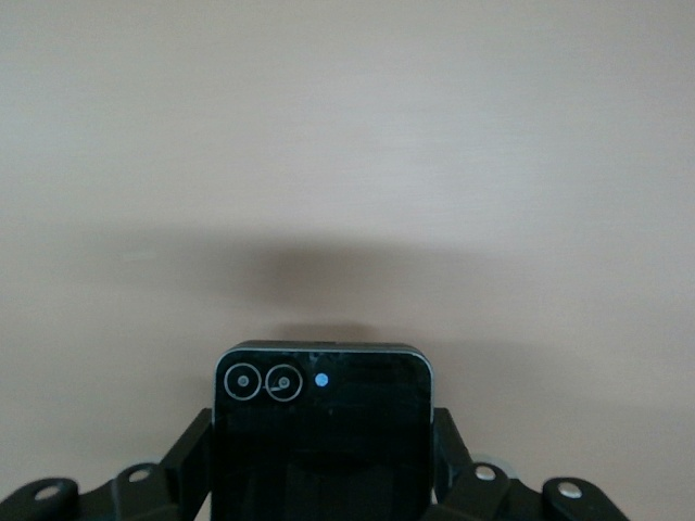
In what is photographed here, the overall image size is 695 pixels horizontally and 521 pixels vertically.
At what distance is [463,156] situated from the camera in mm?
192

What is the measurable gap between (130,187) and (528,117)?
0.19 m

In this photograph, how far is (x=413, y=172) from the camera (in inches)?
7.62

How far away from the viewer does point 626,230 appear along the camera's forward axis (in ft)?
0.64

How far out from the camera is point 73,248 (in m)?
0.20

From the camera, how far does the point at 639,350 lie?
0.20 meters

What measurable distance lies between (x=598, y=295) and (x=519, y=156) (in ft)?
0.25

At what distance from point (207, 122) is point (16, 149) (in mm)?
92

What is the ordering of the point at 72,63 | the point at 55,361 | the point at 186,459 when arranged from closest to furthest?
the point at 186,459
the point at 72,63
the point at 55,361

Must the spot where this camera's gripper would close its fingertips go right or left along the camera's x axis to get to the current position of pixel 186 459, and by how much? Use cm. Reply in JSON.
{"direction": "left", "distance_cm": 3.8}

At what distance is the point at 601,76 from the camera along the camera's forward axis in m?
0.19

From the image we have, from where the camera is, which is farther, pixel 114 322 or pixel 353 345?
pixel 114 322

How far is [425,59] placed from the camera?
186mm

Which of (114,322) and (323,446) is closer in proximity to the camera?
(323,446)

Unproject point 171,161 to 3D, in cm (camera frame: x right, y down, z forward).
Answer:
(-8.4, -4.9, 19.5)

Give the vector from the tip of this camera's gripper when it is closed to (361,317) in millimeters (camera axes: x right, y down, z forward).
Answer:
(15, -37, 40)

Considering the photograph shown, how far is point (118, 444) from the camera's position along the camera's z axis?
0.22m

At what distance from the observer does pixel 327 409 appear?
13.1 centimetres

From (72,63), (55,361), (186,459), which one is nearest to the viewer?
(186,459)

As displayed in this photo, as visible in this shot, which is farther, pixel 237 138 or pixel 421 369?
pixel 237 138

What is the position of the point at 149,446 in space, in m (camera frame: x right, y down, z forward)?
(-0.104, 0.094, 0.216)

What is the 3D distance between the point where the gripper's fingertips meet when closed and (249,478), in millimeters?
41

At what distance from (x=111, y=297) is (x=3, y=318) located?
0.183 ft

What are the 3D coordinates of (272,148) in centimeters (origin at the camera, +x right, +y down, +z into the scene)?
(-3.6, -5.4, 19.3)

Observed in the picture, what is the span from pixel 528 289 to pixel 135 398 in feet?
0.67

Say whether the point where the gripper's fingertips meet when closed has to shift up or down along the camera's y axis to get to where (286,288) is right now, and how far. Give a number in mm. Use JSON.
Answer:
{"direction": "up", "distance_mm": 51}

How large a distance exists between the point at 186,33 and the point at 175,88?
24 millimetres
